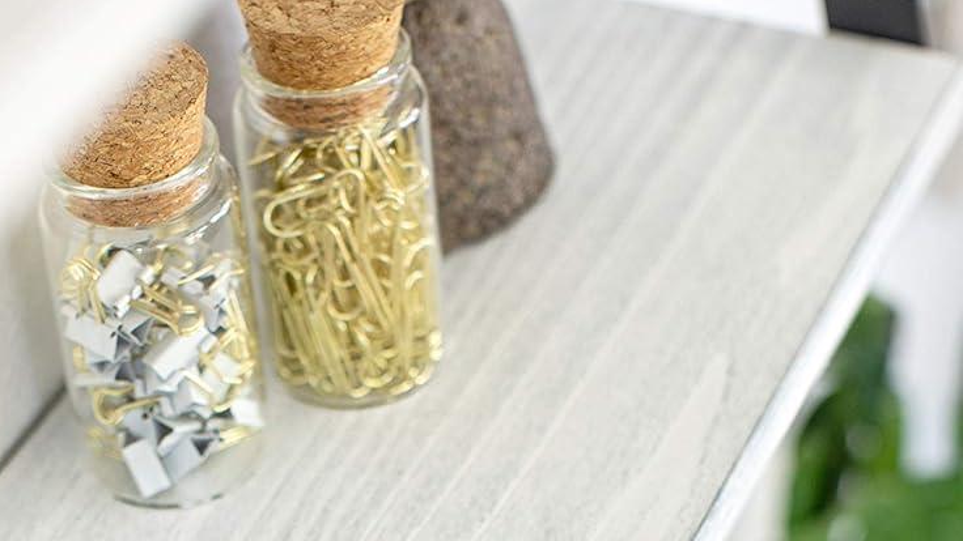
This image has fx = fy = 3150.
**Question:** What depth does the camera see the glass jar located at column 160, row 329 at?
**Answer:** 584 millimeters

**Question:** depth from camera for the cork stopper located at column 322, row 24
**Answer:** 565 millimeters

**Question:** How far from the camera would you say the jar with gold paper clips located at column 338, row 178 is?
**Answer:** 589 millimeters

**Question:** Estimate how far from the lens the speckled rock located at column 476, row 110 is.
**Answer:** 638 millimeters

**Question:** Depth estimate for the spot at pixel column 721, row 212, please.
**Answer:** 657 millimeters

